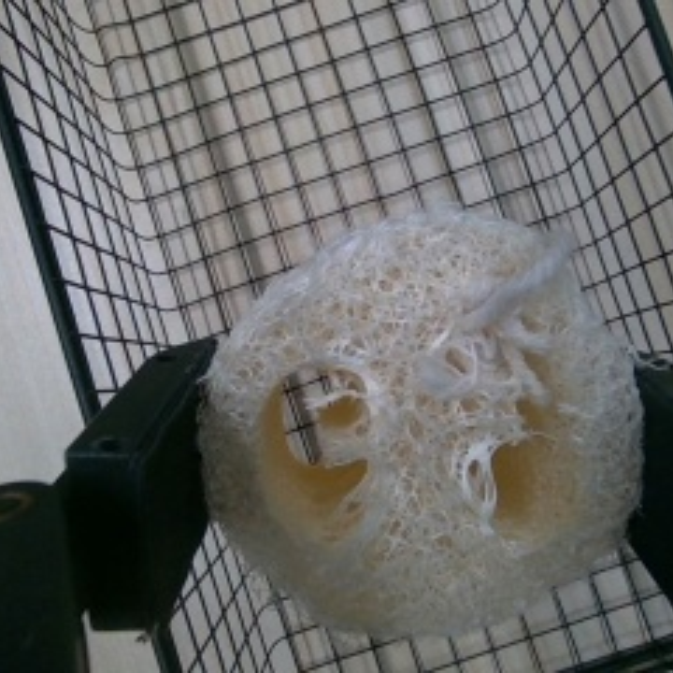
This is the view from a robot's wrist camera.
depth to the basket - 21.4 centimeters
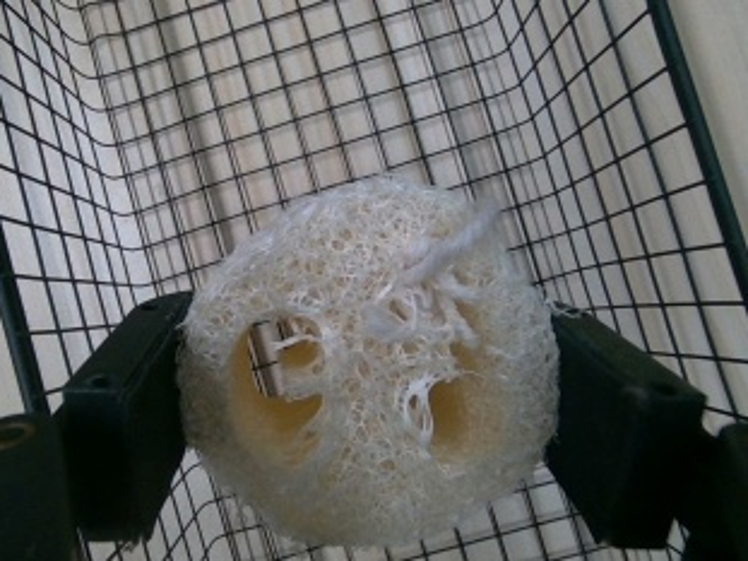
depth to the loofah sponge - 7.2 centimeters
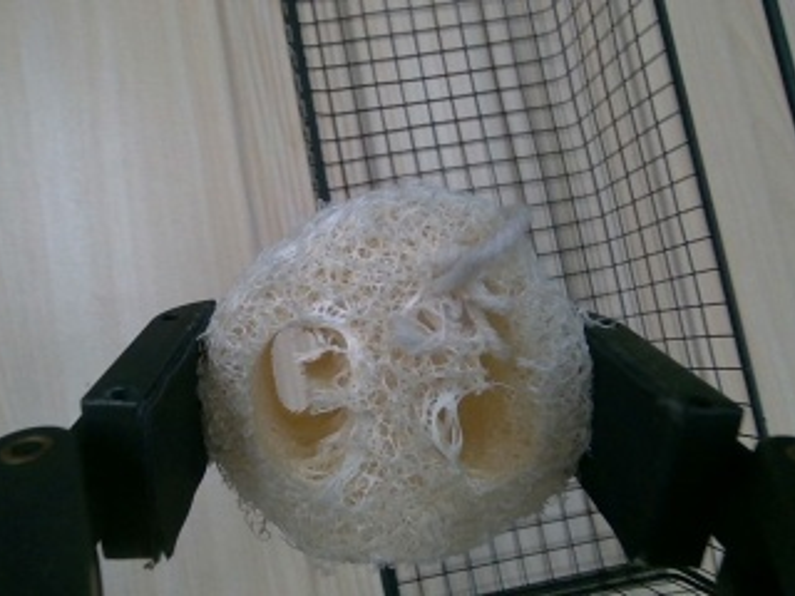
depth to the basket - 28.5 centimeters
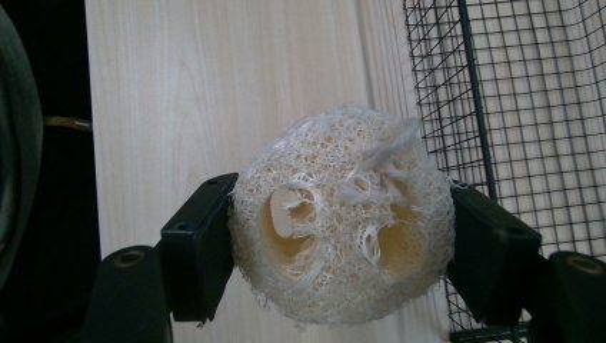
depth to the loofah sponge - 7.2 centimeters
